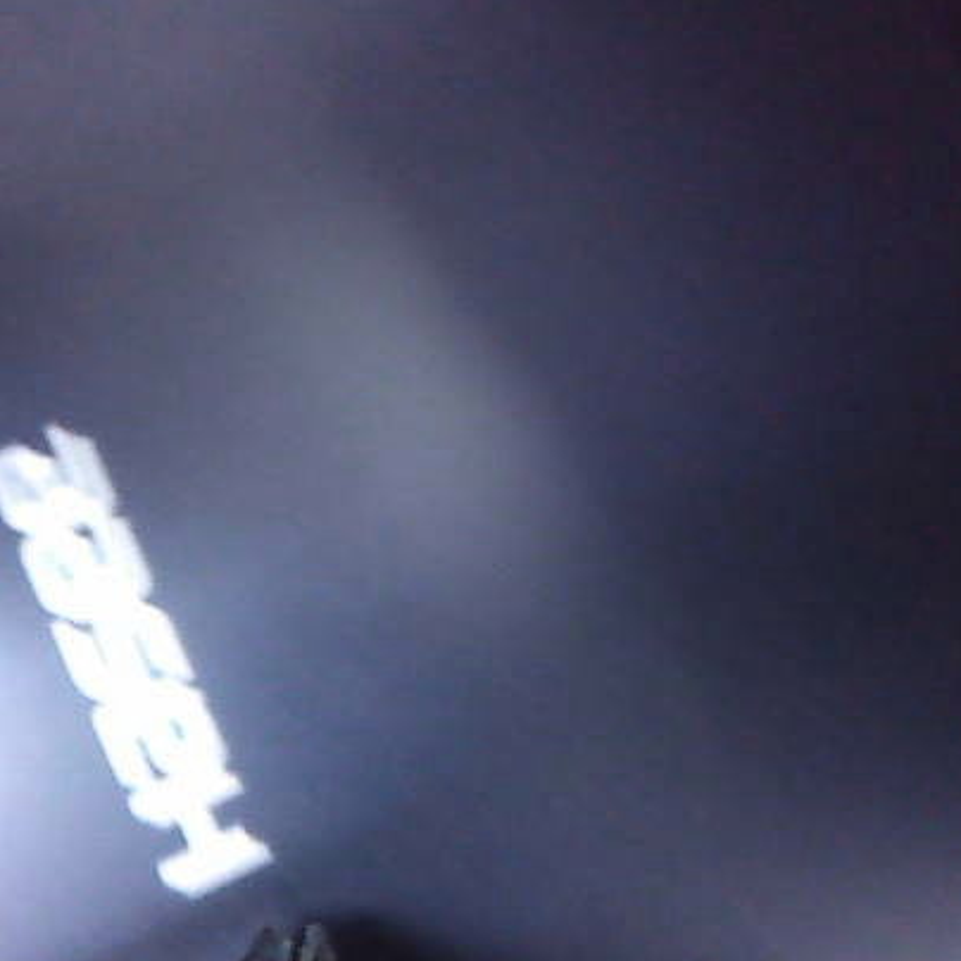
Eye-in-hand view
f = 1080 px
I'm about to grab the logo. How wide is it? -> That'd be about 1.2 centimetres.
Could you tell me how long the logo is in the real world? -> Probably 5.1 centimetres.
